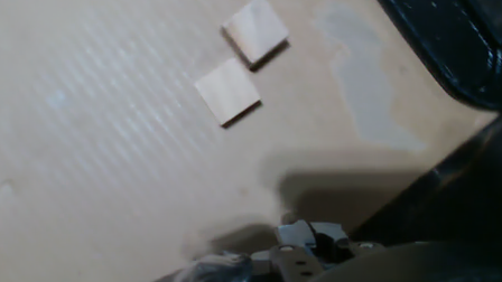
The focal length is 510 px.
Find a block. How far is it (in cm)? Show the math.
Position in the image: (228, 90)
Edges: (214, 69), (242, 111)
Span in pixels = sqrt((242 - 214)^2 + (111 - 69)^2) = 50 px
Physical span: about 3.0 cm
Depth = focal length * physical span / span in pixels = 510 * 3.0 / 50 = 30.6 cm
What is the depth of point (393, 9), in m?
0.324
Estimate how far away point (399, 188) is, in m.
0.332
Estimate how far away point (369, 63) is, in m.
0.332
